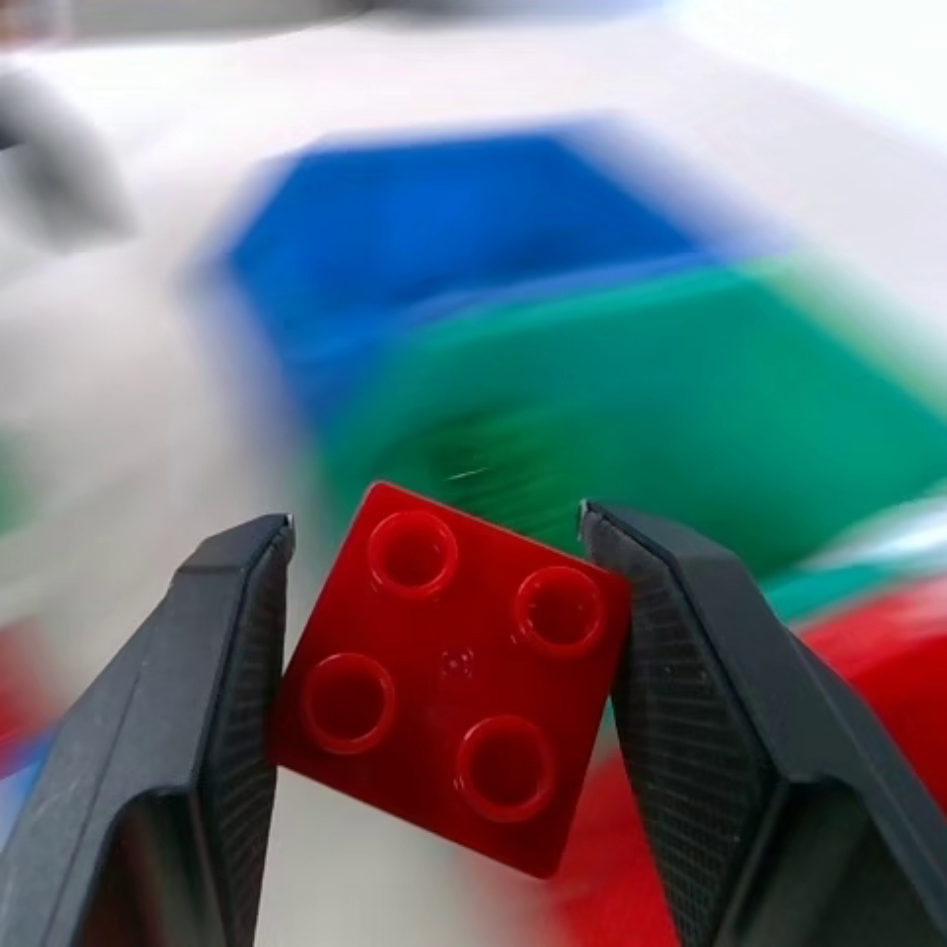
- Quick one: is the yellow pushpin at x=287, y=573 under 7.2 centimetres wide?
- The camera can't see the yellow pushpin from here.
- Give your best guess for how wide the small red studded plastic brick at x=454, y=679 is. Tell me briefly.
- Approximately 3.2 centimetres.
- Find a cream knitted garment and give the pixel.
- I don't see the cream knitted garment anywhere in the frame.
